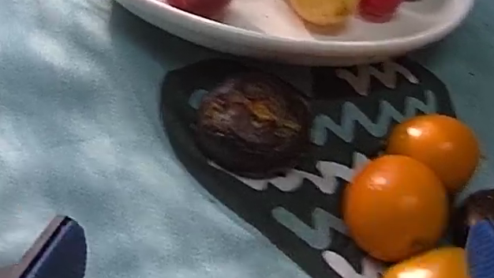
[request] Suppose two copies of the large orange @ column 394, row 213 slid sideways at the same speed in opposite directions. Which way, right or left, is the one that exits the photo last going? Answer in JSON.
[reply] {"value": "left"}
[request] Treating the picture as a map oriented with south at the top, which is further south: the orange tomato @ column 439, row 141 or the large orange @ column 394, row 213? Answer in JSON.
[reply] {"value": "the orange tomato"}
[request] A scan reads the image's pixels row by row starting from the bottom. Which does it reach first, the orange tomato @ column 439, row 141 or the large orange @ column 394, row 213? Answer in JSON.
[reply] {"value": "the large orange"}
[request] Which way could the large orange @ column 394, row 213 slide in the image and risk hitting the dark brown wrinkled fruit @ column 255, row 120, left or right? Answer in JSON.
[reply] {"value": "left"}
